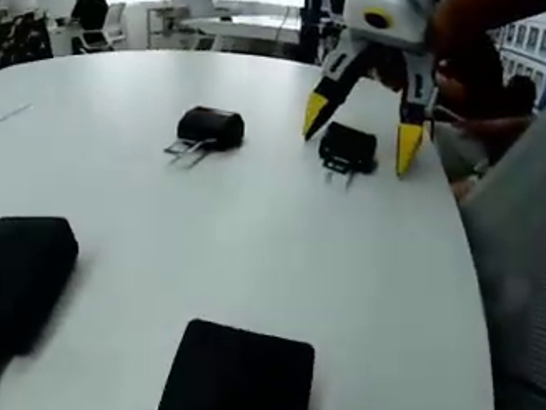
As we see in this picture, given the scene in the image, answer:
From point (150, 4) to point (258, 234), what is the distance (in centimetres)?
506.5

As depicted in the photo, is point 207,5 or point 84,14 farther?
point 84,14

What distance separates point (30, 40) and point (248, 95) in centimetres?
277.6

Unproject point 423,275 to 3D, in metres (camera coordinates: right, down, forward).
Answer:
(0.096, 0.038, 0.205)

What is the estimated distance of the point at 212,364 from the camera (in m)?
0.105

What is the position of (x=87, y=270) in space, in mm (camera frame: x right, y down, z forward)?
(-99, 33, 169)

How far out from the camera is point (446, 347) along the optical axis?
0.531ft

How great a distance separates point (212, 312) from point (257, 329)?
2.3cm

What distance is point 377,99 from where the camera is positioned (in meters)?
0.544

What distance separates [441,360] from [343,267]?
7.6 centimetres

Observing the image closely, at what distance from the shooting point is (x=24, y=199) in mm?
219

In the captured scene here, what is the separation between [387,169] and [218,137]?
0.505 ft

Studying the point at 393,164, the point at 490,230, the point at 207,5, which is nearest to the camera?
the point at 490,230

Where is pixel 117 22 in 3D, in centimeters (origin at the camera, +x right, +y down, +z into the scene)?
(-177.4, -246.7, 380.1)

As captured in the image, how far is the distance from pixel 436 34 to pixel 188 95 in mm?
302

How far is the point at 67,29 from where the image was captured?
3.397 m

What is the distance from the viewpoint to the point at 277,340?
11.4 cm

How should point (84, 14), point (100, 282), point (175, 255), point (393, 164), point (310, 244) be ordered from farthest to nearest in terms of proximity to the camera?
1. point (84, 14)
2. point (393, 164)
3. point (310, 244)
4. point (175, 255)
5. point (100, 282)

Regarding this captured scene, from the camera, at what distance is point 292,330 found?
157mm

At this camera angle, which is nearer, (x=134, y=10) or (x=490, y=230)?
(x=490, y=230)

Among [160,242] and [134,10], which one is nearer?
[160,242]

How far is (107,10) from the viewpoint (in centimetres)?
356.2

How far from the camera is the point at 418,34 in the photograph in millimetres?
277
